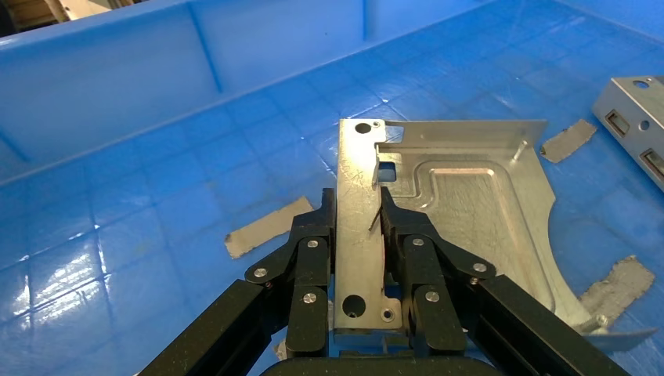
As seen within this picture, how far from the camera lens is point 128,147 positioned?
1.059 ft

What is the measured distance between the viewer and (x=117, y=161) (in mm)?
312

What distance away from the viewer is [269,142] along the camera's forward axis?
31.3cm

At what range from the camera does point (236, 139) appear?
0.319m

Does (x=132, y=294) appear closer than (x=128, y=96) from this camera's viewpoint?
Yes

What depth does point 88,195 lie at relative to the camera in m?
0.288

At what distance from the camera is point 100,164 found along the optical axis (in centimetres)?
31.1

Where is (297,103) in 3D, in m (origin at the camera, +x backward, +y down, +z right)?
(-0.348, -0.091, -0.036)

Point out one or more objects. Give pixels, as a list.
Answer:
- brownish tape scrap [568, 140]

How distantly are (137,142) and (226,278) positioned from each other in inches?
7.26

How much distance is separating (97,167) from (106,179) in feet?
0.076

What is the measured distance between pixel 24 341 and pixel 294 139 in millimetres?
234

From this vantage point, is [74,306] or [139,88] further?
[139,88]

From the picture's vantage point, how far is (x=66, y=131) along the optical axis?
0.980 feet

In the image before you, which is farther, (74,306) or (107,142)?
(107,142)

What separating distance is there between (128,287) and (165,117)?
0.576 feet

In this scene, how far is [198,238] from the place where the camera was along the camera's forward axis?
0.252 metres

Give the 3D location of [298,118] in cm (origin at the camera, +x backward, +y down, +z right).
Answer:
(-33.3, -7.2, -3.3)
